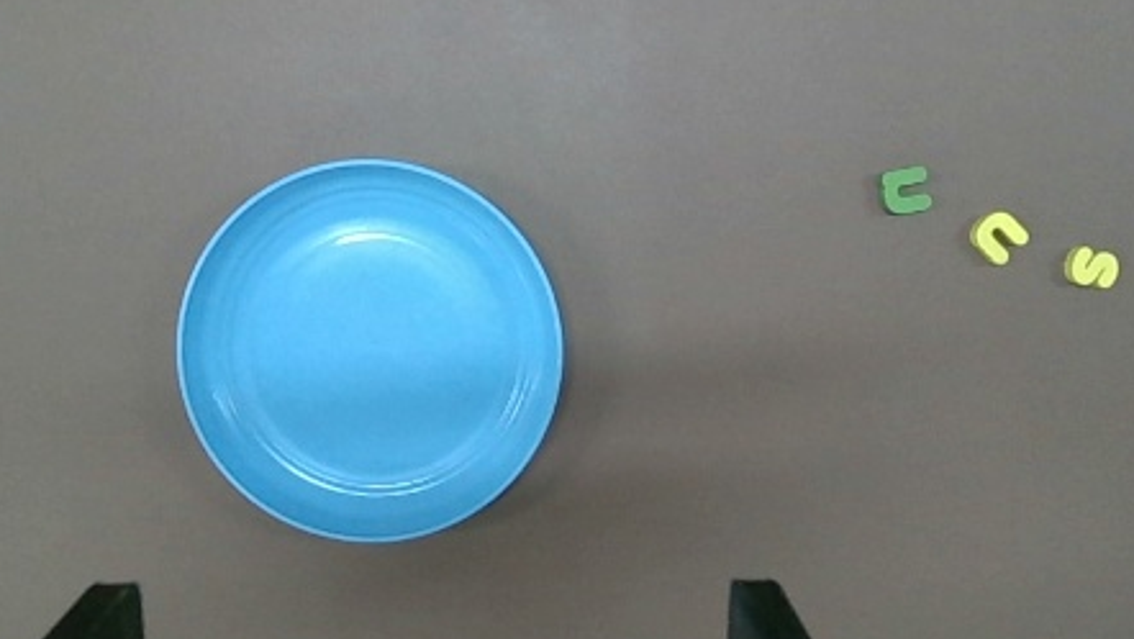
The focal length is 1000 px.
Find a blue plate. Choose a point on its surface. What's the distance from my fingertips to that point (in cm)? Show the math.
Where the fingertips would meet: pixel (438, 602), depth ≈ 16.4 cm
Blue plate: pixel (370, 319), depth ≈ 52.5 cm
Forward = object depth − fingertip depth = 52.5 − 16.4 = 36.1 cm
Right of the fingertips ≈ -5.8 cm
Down from the fingertips ≈ -1.3 cm
Distance = √(forward² + right² + down²) = √(36.1² + (-5.8)² + (-1.3)²) = 36.6 cm
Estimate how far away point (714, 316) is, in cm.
53.0
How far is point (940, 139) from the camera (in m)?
0.52
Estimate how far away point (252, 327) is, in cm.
52.4
